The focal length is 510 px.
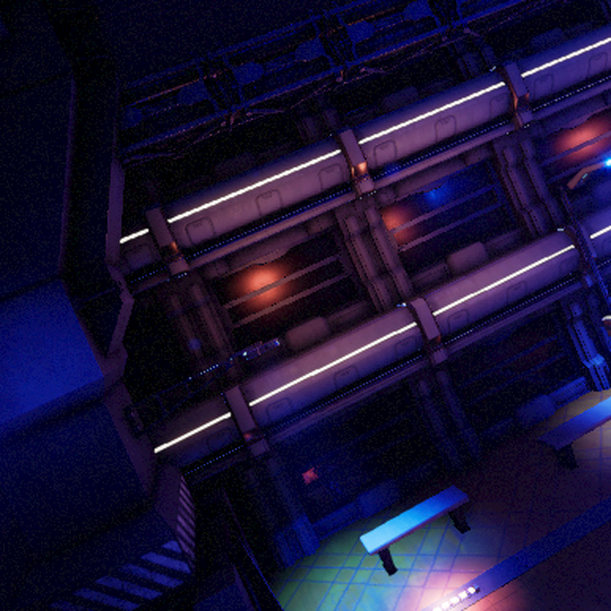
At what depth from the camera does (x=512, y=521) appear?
11317 mm

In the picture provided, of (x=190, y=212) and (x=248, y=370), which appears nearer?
(x=190, y=212)

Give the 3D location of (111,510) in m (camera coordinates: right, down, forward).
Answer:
(-3.28, 3.41, 8.58)

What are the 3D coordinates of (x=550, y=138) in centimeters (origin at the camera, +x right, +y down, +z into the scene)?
(720, -500, 1503)

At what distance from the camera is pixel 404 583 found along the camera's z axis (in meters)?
10.9

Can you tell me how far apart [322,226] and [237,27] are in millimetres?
5357

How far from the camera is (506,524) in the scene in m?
11.3

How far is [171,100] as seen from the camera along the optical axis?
30.2ft

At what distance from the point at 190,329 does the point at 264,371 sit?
83.7 inches

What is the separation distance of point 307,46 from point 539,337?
1048 centimetres

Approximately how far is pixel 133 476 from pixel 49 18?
7825 mm

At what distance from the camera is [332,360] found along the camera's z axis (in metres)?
12.5

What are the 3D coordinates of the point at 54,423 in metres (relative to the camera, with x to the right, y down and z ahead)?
(-4.19, 1.94, 8.35)

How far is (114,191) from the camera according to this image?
359 inches

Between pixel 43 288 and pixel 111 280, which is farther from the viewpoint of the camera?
pixel 111 280

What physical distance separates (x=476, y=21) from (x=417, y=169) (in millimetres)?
3607

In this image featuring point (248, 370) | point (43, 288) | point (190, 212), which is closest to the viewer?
point (43, 288)

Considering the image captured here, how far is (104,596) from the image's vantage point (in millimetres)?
8205

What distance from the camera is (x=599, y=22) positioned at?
15013 mm

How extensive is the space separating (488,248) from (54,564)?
491 inches

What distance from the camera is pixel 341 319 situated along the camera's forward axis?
13.6 meters

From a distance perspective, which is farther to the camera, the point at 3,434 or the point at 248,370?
the point at 248,370

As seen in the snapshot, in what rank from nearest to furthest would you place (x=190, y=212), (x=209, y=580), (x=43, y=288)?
(x=43, y=288) < (x=209, y=580) < (x=190, y=212)
